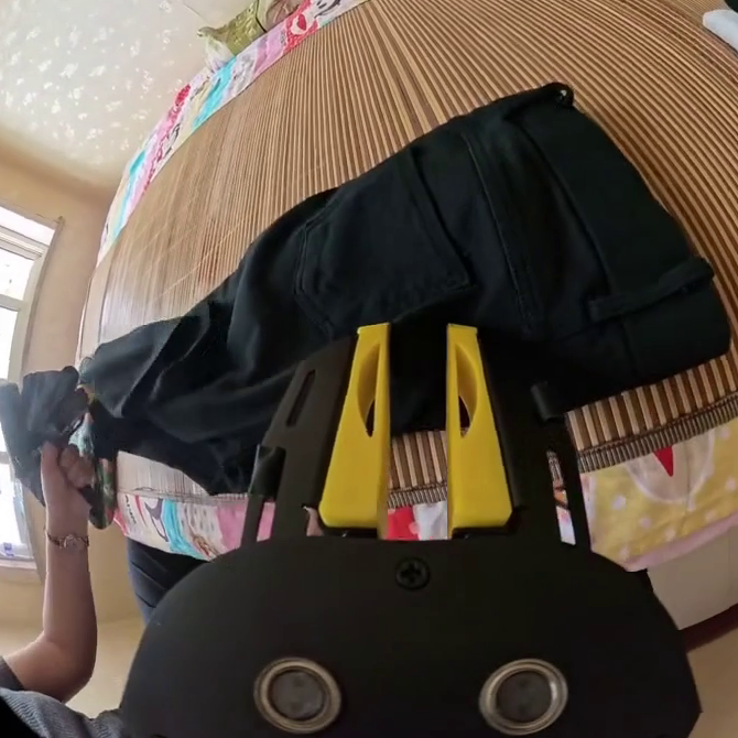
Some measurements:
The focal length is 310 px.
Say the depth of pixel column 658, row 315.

That's 9 centimetres.

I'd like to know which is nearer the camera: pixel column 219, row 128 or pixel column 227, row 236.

Pixel column 227, row 236 is in front.

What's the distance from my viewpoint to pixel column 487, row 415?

Close to 8 centimetres.

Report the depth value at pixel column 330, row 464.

The camera is 7 centimetres from pixel column 330, row 464.

